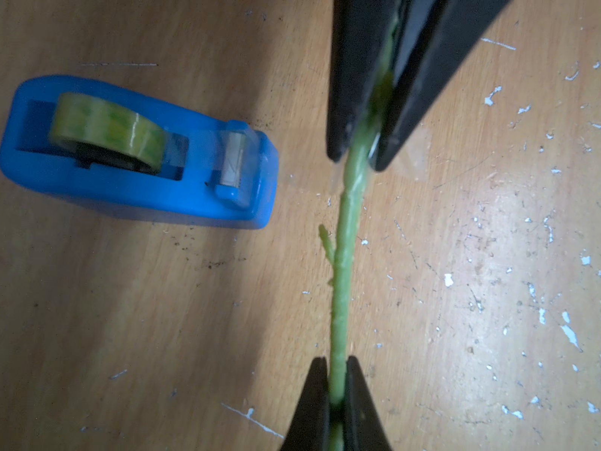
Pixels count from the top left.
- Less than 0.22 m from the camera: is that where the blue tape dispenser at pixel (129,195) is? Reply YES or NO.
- YES
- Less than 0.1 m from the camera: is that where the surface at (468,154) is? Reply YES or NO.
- NO
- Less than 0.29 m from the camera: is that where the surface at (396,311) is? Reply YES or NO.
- YES
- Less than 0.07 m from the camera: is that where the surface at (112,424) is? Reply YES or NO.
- NO
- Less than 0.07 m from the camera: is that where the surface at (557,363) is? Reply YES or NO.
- NO
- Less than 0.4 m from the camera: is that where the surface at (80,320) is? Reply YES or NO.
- YES
